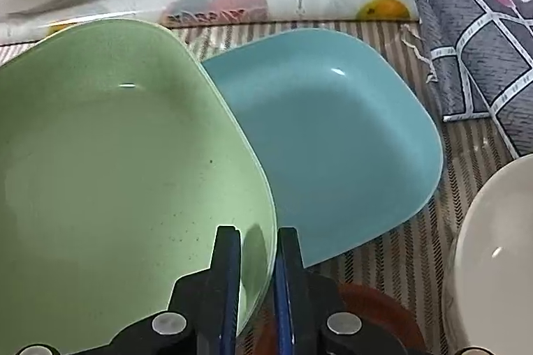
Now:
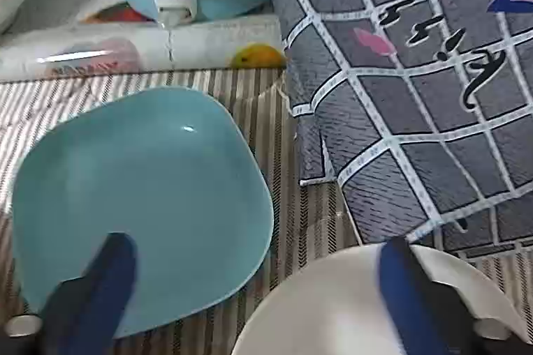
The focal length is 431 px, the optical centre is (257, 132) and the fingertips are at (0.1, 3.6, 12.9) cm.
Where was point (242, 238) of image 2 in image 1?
[405, 170]
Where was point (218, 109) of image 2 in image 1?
[369, 51]
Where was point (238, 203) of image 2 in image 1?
[398, 140]
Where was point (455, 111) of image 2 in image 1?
out of view
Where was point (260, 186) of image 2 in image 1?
[424, 120]
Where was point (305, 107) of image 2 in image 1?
[446, 50]
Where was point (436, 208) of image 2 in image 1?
out of view
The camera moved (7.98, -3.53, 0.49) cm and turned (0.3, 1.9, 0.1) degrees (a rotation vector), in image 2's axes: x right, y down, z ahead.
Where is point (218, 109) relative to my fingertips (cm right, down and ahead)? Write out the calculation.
Same point in image 1: (369, 51)
Lens distortion: small
Corrected for the turn = (369, 51) rotated by (-0.3, -1.9, -0.1) degrees = (354, 54)
Disparity in x = 354 - 218 = 136 px
Pixels from centre = 354 - 257 = 97 px
Depth = (focal length · move right - pixels from centre · move ahead) / disparity = (431 · 7.98 - 97 · 0.49) / 136 = (3439.38 - 47.53) / 136 = 3391.85 / 136 = 24.9 cm
Right of the camera = (x - centre x) · depth / focal length = (218 - 257) · 24.9 / 431 = -2.3 cm
Down from the camera = (y - centre y) · depth / focal length = (109 - 132) · 24.9 / 431 = -1.3 cm
From the fingertips = (right, down, depth) - fingertips = (-2.3, -1.3, 24.9) - (0.1, 3.6, 12.9) = (-2.4, -4.9, 12.0) cm
Is that point where the fingertips would close? no
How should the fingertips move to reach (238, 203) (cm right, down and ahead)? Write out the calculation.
Same point in image 1: (398, 140)
Lens distortion: small
Corrected for the turn = (398, 140) rotated by (-0.3, -1.9, -0.1) degrees = (382, 142)
Disparity in x = 382 - 238 = 144 px
Pixels from centre = 382 - 257 = 125 px
Depth = (focal length · move right - pixels from centre · move ahead) / disparity = (431 · 7.98 - 125 · 0.49) / 144 = (3439.38 - 61.25) / 144 = 3378.13 / 144 = 23.5 cm
Right of the camera = (x - centre x) · depth / focal length = (238 - 257) · 23.5 / 431 = -1.0 cm
Down from the camera = (y - centre y) · depth / focal length = (203 - 132) · 23.5 / 431 = 3.9 cm
From the fingertips = (right, down, depth) - fingertips = (-1.0, 3.9, 23.5) - (0.1, 3.6, 12.9) = (-1.1, 0.3, 10.6) cm
Is that point where the fingertips would close? no
